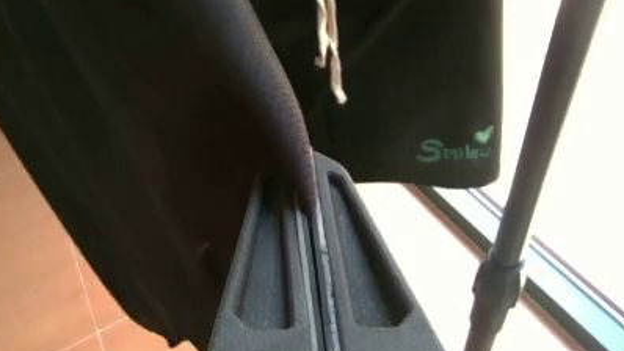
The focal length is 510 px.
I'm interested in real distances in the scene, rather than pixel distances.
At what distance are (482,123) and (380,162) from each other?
0.416 ft

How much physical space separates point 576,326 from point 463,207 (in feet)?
1.27

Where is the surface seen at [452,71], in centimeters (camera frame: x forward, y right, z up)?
(53.3, 14.0, 10.4)

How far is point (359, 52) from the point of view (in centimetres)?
52.7

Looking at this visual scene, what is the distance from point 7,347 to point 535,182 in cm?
148.1

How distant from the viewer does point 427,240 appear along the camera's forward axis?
139.9 centimetres

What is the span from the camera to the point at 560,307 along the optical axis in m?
1.23

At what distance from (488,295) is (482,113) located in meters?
0.24

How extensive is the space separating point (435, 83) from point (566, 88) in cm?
30.9

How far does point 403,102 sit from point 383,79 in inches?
1.46

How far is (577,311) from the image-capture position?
47.80 inches

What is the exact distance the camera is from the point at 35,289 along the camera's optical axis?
142.6 cm

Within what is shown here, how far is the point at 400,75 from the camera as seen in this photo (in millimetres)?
546

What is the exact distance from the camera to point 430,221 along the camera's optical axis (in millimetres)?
1447

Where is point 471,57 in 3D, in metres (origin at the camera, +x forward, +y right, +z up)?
(0.520, 0.155, 0.115)

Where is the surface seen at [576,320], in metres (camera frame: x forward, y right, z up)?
(1.199, 0.598, -0.333)

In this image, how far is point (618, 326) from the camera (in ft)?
3.88

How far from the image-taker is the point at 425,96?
0.56 metres
